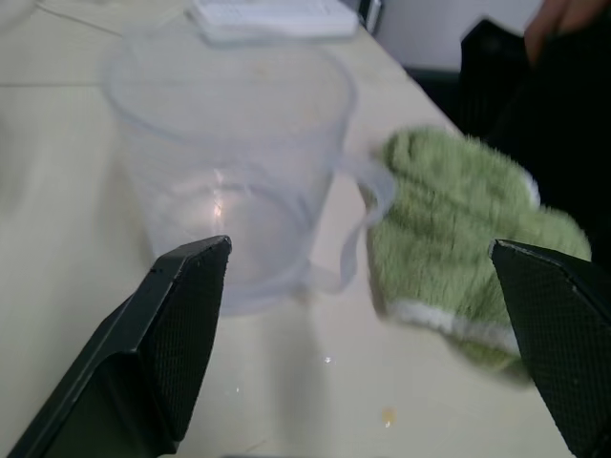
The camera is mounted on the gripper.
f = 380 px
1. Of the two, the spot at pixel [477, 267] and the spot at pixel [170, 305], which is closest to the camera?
the spot at pixel [170, 305]
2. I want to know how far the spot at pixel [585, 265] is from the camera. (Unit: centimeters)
about 7.3 cm
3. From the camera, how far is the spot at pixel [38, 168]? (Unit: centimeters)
about 23.3 cm
